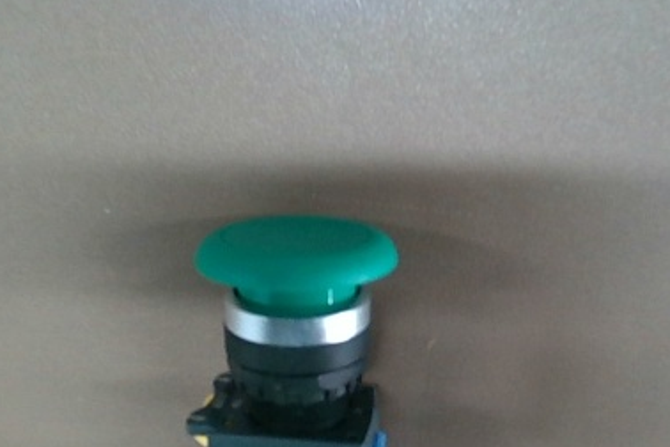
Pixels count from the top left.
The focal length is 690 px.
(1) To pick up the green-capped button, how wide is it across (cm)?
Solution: 3.6
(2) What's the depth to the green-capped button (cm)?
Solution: 12.4
